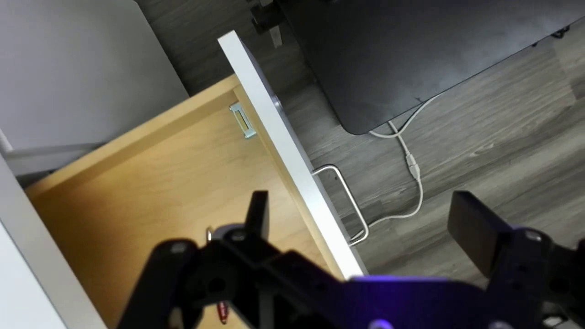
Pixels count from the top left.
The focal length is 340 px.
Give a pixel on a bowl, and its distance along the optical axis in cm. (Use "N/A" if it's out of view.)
N/A
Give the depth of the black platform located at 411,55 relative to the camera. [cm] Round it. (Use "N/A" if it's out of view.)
about 38 cm
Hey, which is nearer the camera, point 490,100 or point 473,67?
point 473,67
